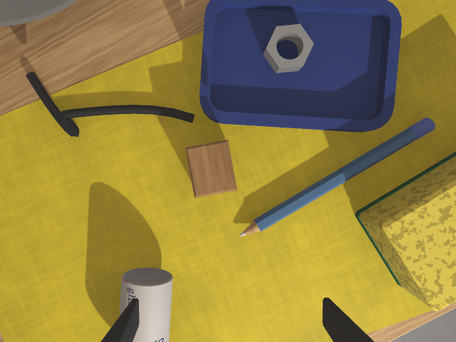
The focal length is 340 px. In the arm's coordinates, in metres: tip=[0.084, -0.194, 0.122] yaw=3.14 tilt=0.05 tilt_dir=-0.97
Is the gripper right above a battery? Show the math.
Battery: at (151, 301)
Spot straight below the gripper: (226, 261)
Error right in the image ~ -0.046 m
Error up in the image ~ -0.015 m
Image right, in the arm's axes = (cos(yaw), sin(yaw)) = (cos(3.14), sin(3.14)) = (-1.000, 0.002)
Image up, in the arm's axes = (-sin(yaw), cos(yaw)) = (-0.002, -1.000)
Move = error right * image right + error up * image up = -0.046 * (-1.000, 0.002) + (-0.015) * (-0.002, -1.000) = (0.046, 0.015) m
Goal = tip + move = (0.084, -0.194) + (0.046, 0.015) = (0.130, -0.179) m
Distance to move = sqrt(0.046**2 + 0.015**2) = 0.048 m
Lined up (within 0.02 m)? 0.048 >= 0.02, so no
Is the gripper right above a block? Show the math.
Block: at (211, 168)
Spot straight below the gripper: (226, 261)
Error right in the image ~ -0.009 m
Error up in the image ~ 0.066 m
Image right, in the arm's axes = (cos(yaw), sin(yaw)) = (cos(3.14), sin(3.14)) = (-1.000, 0.002)
Image up, in the arm's axes = (-sin(yaw), cos(yaw)) = (-0.002, -1.000)
Move = error right * image right + error up * image up = -0.009 * (-1.000, 0.002) + 0.066 * (-0.002, -1.000) = (0.009, -0.066) m
Goal = tip + move = (0.084, -0.194) + (0.009, -0.066) = (0.093, -0.260) m
Distance to move = sqrt(0.009**2 + (-0.066)**2) = 0.067 m
Lined up (within 0.02 m)? 0.067 >= 0.02, so no
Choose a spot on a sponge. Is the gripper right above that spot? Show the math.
Sponge: at (445, 225)
Spot straight below the gripper: (226, 261)
Error right in the image ~ 0.121 m
Error up in the image ~ 0.033 m
Image right, in the arm's axes = (cos(yaw), sin(yaw)) = (cos(3.14), sin(3.14)) = (-1.000, 0.002)
Image up, in the arm's axes = (-sin(yaw), cos(yaw)) = (-0.002, -1.000)
Move = error right * image right + error up * image up = 0.121 * (-1.000, 0.002) + 0.033 * (-0.002, -1.000) = (-0.121, -0.033) m
Goal = tip + move = (0.084, -0.194) + (-0.121, -0.033) = (-0.037, -0.227) m
Distance to move = sqrt((-0.121)**2 + (-0.033)**2) = 0.125 m
Lined up (within 0.02 m)? 0.125 >= 0.02, so no
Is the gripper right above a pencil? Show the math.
Pencil: at (341, 175)
Spot straight below the gripper: (226, 261)
Error right in the image ~ 0.075 m
Error up in the image ~ 0.060 m
Image right, in the arm's axes = (cos(yaw), sin(yaw)) = (cos(3.14), sin(3.14)) = (-1.000, 0.002)
Image up, in the arm's axes = (-sin(yaw), cos(yaw)) = (-0.002, -1.000)
Move = error right * image right + error up * image up = 0.075 * (-1.000, 0.002) + 0.060 * (-0.002, -1.000) = (-0.075, -0.060) m
Goal = tip + move = (0.084, -0.194) + (-0.075, -0.060) = (0.009, -0.254) m
Distance to move = sqrt((-0.075)**2 + (-0.060)**2) = 0.096 m
Lined up (within 0.02 m)? 0.096 >= 0.02, so no
